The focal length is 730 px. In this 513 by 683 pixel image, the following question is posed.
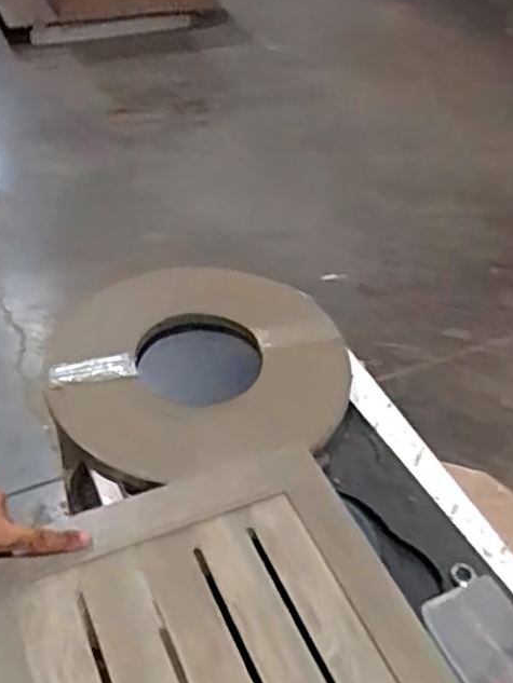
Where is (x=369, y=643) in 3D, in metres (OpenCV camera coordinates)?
(0.102, 0.273, 0.681)

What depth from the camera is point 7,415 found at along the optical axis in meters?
1.909

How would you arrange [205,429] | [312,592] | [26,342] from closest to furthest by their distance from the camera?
[312,592], [205,429], [26,342]

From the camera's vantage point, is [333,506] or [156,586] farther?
[333,506]

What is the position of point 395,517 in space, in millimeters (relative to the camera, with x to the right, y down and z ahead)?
(160, 202, 858)

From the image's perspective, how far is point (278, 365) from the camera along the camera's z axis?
1.003 meters

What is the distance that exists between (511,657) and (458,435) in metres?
1.480

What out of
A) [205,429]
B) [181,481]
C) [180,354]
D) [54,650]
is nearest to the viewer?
[54,650]

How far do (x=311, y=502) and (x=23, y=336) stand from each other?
62.77 inches

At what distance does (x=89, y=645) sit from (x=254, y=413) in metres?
0.339

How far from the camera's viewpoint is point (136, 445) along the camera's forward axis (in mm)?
857

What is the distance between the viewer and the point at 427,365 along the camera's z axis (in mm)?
2166

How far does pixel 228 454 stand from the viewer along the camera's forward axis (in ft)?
2.715

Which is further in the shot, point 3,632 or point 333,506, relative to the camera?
point 333,506

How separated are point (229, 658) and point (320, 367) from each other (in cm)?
43.1

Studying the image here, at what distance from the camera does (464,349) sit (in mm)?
2332

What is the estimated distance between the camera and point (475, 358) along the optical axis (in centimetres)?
236.8

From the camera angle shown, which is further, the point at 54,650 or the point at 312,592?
the point at 312,592

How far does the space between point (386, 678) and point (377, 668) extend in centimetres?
1.1

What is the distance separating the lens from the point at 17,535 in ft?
2.173

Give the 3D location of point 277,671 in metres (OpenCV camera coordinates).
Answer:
(0.018, 0.286, 0.653)

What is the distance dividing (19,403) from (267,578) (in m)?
1.386

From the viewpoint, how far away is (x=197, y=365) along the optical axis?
1.025m
